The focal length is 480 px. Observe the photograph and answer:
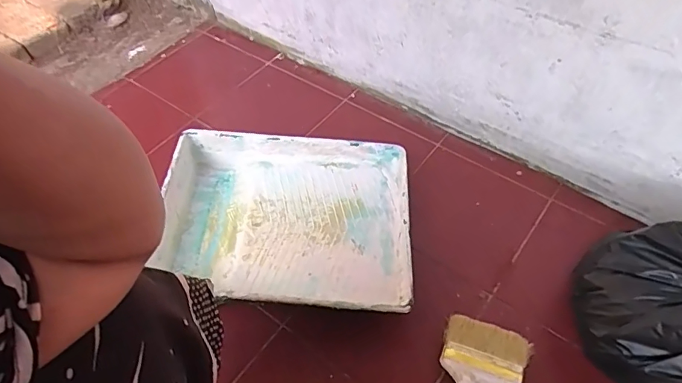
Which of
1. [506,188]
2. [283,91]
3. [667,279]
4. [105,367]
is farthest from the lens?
[283,91]

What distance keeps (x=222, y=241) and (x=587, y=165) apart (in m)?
0.557

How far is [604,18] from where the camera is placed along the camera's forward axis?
1.857 ft

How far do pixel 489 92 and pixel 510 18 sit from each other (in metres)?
0.123

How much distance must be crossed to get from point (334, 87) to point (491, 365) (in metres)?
0.584

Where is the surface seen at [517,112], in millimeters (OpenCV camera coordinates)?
(271, -121, 735)

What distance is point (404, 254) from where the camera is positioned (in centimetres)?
65.7

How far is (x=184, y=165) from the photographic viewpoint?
72.7 cm

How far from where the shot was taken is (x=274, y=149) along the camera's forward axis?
0.762 meters

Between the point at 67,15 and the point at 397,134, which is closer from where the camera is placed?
the point at 397,134

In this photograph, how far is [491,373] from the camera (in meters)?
0.565

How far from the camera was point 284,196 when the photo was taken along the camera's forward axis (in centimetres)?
73.4

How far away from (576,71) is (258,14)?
60.3 centimetres

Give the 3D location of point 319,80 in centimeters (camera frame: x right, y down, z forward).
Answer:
(-4.2, -22.1, 95.3)

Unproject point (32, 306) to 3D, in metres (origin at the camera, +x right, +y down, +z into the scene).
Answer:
(-0.147, 0.055, 0.227)

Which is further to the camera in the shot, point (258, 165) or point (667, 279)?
point (258, 165)

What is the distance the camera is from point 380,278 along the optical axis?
648mm

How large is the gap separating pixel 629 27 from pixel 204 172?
0.629 metres

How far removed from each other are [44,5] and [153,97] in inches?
16.78

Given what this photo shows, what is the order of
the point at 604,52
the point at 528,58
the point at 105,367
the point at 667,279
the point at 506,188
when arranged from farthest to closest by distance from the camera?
the point at 506,188, the point at 528,58, the point at 604,52, the point at 667,279, the point at 105,367

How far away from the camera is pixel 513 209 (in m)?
0.728

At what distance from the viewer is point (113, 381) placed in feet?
0.931

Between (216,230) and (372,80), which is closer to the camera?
(216,230)
